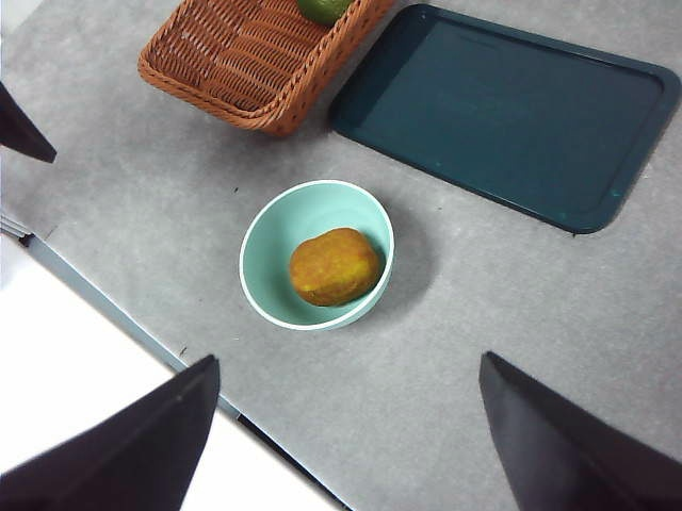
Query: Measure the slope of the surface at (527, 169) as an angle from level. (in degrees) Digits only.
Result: 1
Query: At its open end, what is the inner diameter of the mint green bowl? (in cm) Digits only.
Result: 11.3
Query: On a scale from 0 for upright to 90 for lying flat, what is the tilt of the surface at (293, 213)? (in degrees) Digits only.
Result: 25
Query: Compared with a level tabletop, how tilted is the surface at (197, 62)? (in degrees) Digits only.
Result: 56
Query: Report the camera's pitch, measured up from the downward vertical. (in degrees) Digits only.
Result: 28
